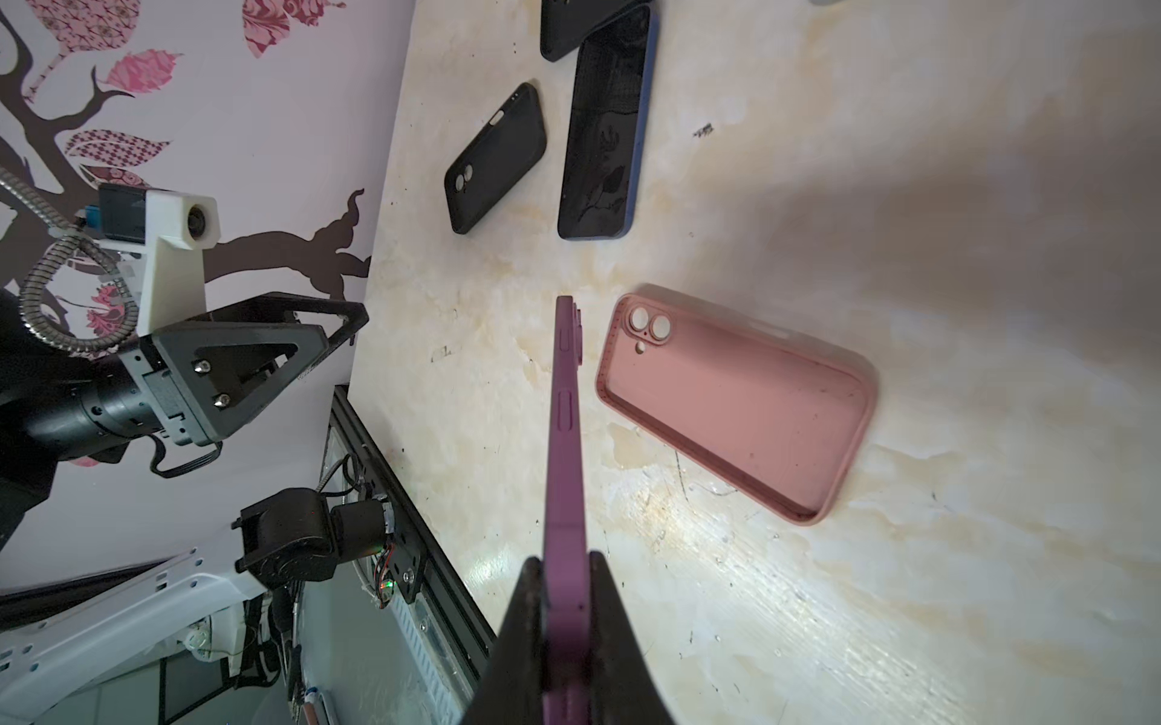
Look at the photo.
Input: For someone being photographed and looking back at this camera, is the pink phone case @ (759, 406) on their right or left?
Output: left
Input: For a person standing where the camera is and facing the same way, which hand, left or right, is nearer to the pink phone case @ (759, 406)?
Output: right
